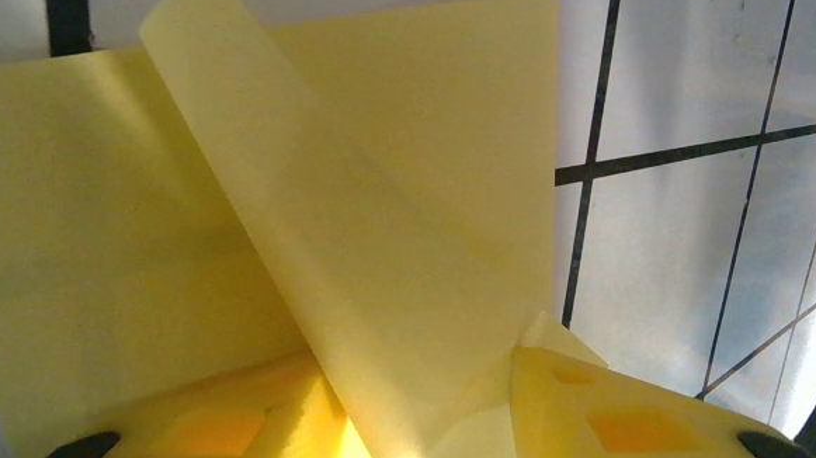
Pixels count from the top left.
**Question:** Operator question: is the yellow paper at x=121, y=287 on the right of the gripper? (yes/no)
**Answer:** no

